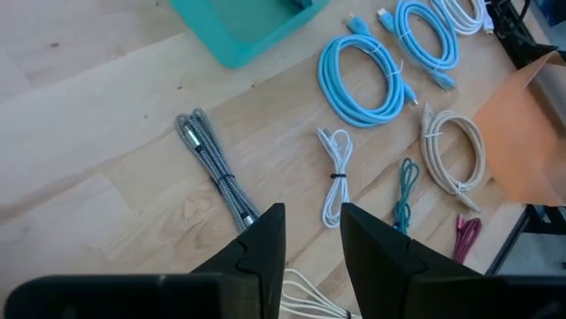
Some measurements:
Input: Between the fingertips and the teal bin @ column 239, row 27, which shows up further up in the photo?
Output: The teal bin @ column 239, row 27.
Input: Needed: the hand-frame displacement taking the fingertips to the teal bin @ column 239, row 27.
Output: Left: 6.9 cm; up: 9.2 cm; forward: 29.6 cm.
